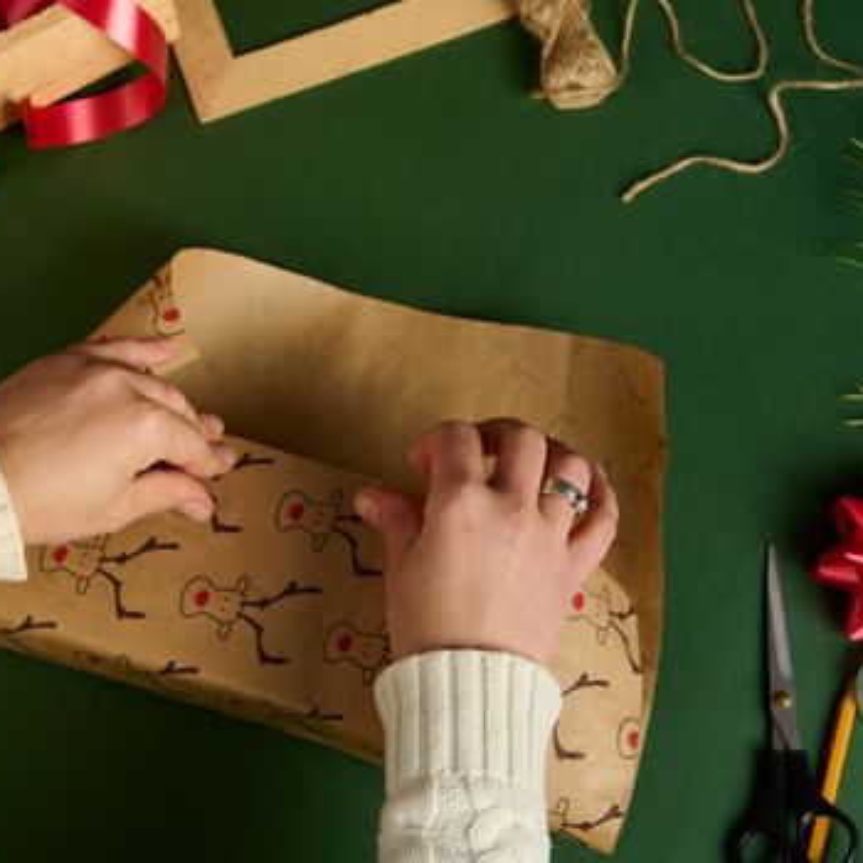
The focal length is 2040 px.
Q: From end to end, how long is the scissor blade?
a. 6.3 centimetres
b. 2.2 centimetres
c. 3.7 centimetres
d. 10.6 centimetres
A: d.
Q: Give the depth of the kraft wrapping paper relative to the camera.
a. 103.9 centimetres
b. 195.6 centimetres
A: a.
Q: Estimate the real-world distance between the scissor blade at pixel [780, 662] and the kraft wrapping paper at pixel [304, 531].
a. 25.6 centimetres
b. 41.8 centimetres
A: a.
